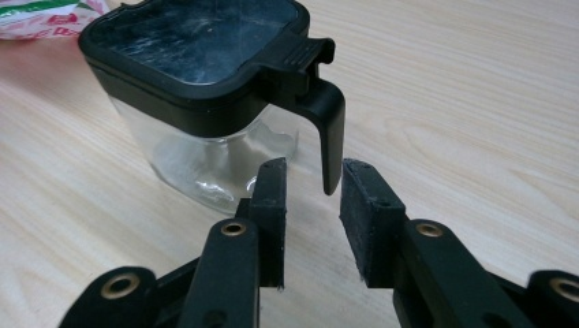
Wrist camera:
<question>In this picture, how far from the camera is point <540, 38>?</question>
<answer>278 millimetres</answer>
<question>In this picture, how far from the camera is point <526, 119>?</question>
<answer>214 millimetres</answer>
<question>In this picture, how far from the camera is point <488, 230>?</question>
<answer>162 millimetres</answer>
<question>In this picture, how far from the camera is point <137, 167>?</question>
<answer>182 millimetres</answer>
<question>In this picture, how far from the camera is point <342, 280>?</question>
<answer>145 millimetres</answer>
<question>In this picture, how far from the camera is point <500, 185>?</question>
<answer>180 millimetres</answer>
